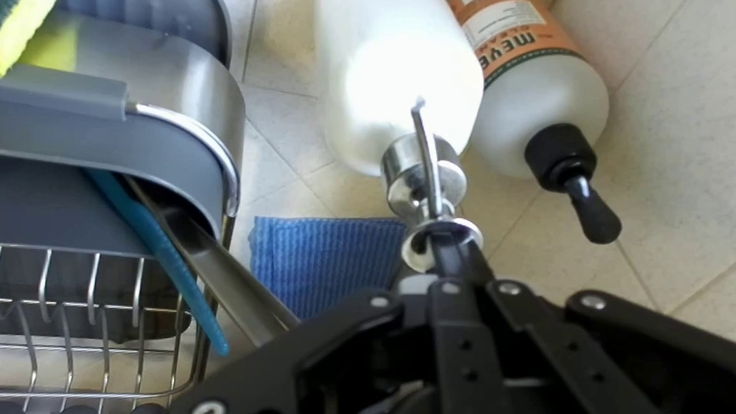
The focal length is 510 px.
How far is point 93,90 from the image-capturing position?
20.2 cm

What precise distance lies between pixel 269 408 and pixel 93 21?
226 mm

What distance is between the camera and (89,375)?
19.00 inches

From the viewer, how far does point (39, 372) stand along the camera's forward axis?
46.8cm

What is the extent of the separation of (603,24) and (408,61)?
145 millimetres

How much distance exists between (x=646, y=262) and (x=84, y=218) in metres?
0.255

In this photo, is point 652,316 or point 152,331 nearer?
point 652,316

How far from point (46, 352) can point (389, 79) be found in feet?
1.447

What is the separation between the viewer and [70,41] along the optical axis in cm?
22.2

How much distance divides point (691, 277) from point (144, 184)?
0.234 meters

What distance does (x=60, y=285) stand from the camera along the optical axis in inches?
15.21

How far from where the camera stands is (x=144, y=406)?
47.4 cm

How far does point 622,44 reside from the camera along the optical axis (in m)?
0.267

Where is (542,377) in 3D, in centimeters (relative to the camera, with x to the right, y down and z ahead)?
(3.3, 3.2, 9.6)

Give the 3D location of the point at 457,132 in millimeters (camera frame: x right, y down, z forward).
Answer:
(37, -31, 213)

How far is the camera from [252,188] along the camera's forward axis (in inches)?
16.10

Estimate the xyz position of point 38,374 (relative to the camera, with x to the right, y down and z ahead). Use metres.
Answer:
(-0.309, 0.157, 0.468)

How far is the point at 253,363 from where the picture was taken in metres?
0.098

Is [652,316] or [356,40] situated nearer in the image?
[652,316]

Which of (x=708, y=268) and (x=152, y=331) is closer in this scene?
(x=708, y=268)

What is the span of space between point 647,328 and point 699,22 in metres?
0.179

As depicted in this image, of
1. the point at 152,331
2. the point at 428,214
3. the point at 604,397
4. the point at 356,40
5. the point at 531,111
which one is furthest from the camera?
the point at 152,331

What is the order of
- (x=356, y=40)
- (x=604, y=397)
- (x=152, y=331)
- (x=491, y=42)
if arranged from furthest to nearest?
1. (x=152, y=331)
2. (x=491, y=42)
3. (x=356, y=40)
4. (x=604, y=397)
